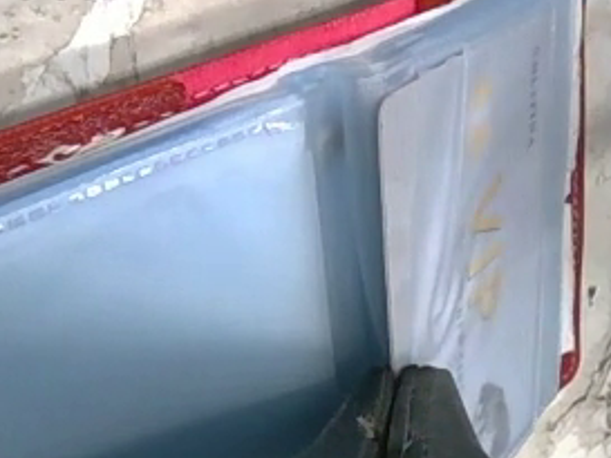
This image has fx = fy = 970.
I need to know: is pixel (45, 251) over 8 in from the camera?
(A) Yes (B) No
(B) No
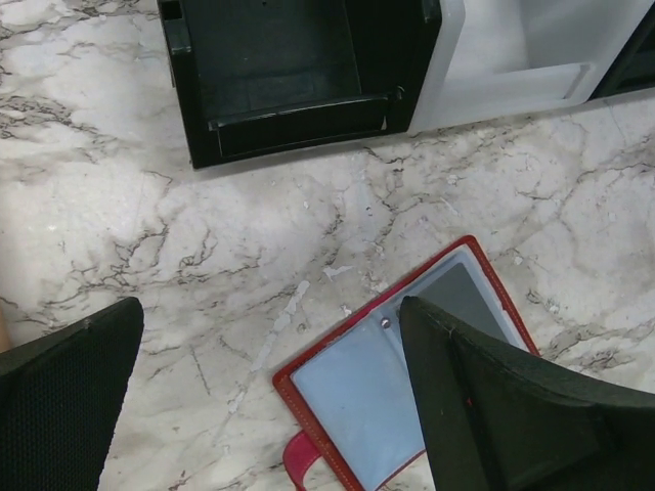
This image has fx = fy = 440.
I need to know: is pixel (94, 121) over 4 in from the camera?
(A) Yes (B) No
(A) Yes
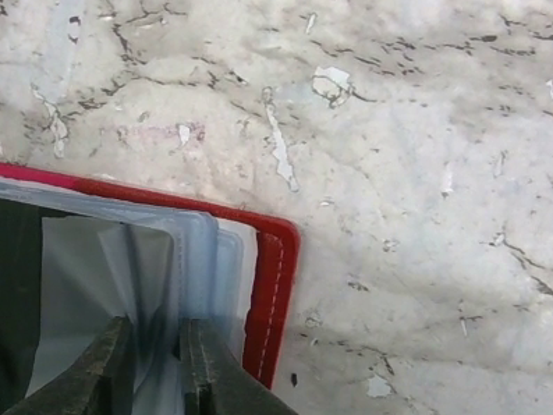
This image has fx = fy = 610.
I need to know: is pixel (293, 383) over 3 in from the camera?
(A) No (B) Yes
(B) Yes
